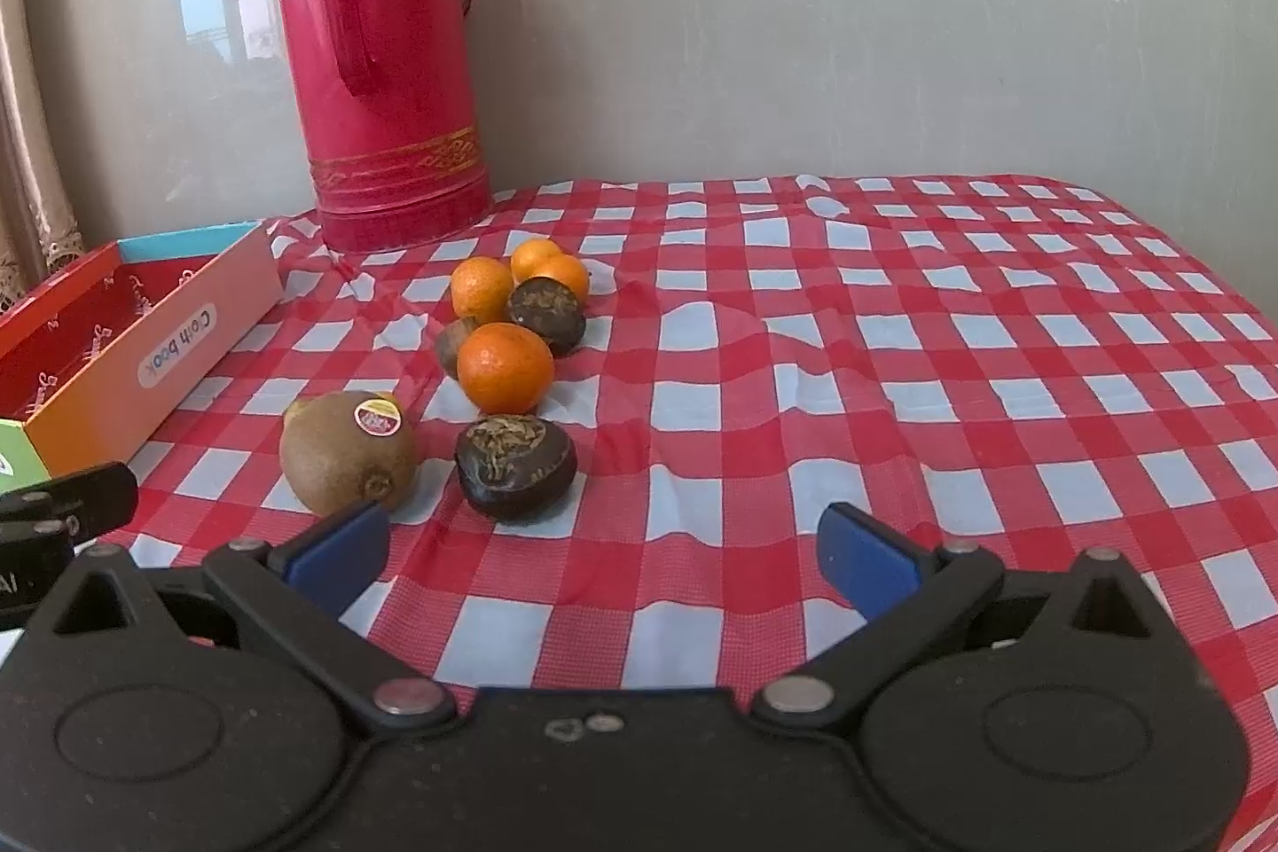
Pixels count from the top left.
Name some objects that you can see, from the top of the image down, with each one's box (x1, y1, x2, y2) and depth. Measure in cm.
1. orange fruit: [510, 238, 561, 283]; 37.4 cm
2. orange fruit: [532, 253, 590, 303]; 35.3 cm
3. orange fruit: [450, 257, 514, 324]; 33.9 cm
4. dark brown round fruit: [506, 277, 586, 356]; 32.1 cm
5. dark brown round fruit: [435, 316, 478, 379]; 30.3 cm
6. orange fruit: [457, 323, 554, 415]; 27.0 cm
7. brown kiwi fruit: [279, 391, 418, 517]; 21.7 cm
8. dark brown round fruit: [455, 415, 577, 522]; 22.4 cm

